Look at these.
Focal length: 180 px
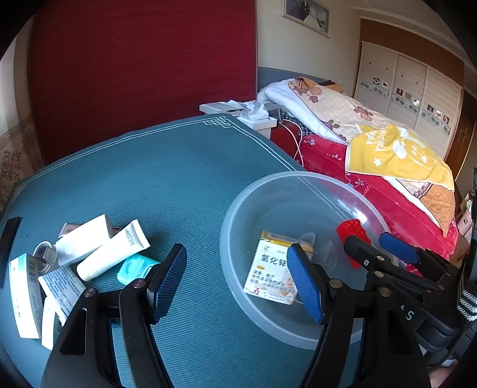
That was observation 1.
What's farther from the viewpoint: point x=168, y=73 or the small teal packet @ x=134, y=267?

point x=168, y=73

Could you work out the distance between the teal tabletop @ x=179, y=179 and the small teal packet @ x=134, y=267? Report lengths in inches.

7 inches

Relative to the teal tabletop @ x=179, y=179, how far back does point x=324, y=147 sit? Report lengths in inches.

35 inches

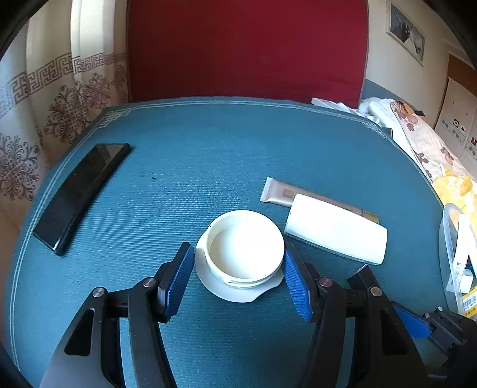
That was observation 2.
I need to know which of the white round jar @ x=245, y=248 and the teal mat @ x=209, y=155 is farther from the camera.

the teal mat

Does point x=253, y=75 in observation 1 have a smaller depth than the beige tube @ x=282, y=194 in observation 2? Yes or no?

no

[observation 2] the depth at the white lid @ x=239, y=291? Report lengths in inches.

4 inches

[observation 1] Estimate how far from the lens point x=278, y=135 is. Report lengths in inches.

40 inches

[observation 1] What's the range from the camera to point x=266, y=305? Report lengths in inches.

6 inches

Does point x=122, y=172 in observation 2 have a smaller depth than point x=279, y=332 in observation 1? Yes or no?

no

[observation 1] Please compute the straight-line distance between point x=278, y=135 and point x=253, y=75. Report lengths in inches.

30 inches

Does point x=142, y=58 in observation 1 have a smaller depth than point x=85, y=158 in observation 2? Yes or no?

no

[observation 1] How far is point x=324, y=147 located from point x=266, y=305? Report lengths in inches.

51 inches

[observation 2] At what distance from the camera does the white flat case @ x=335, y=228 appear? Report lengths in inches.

5 inches

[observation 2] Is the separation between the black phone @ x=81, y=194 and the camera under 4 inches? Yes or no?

no

